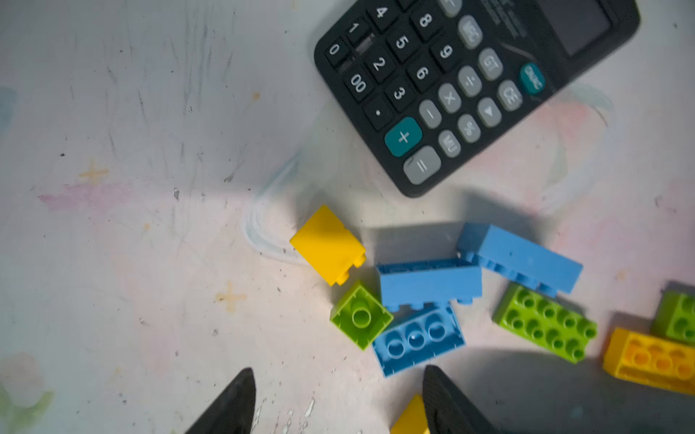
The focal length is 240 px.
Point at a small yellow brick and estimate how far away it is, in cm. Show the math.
Location: (327, 244)
Edges: (306, 222), (349, 268)
Size in pixels = √((349 − 306)² + (268 − 222)²) = 63 px
True size ≈ 3.9 cm
Distance = focal length × true size ÷ size in pixels = 240 × 3.9 ÷ 63 = 14.9 cm
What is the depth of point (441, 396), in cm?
7.7
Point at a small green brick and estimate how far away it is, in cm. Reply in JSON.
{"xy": [361, 315], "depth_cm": 17.2}
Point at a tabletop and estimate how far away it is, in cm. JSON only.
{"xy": [131, 225], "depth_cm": 18.7}
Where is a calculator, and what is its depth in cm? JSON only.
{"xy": [470, 75], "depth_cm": 14.3}
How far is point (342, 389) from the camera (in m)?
0.196
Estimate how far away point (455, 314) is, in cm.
18.8
